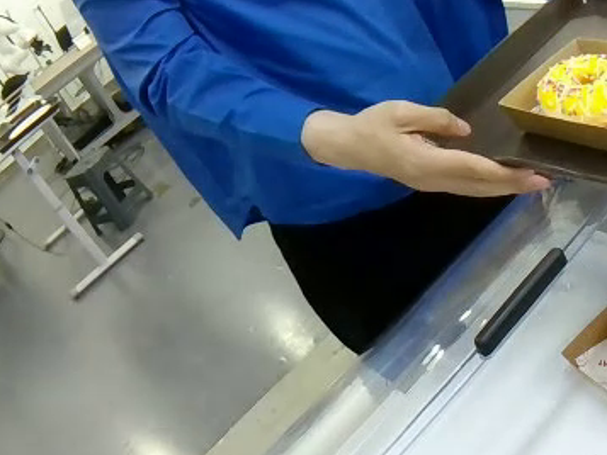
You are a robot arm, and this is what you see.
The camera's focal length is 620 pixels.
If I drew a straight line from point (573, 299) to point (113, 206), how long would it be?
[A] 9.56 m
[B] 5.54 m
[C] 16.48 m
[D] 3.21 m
[D] 3.21 m
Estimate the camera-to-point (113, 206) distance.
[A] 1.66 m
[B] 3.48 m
[B] 3.48 m
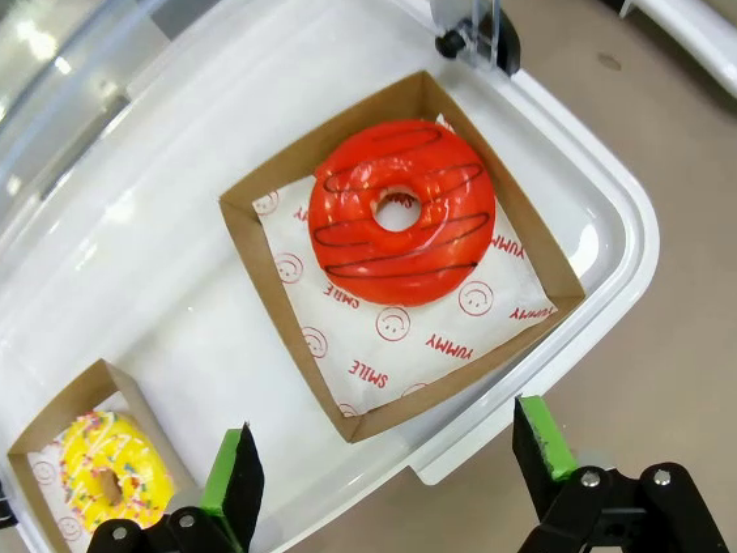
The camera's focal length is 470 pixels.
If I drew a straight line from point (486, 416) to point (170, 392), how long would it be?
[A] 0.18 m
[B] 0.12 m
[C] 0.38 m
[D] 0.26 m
[A] 0.18 m
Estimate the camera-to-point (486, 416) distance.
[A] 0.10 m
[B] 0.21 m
[B] 0.21 m
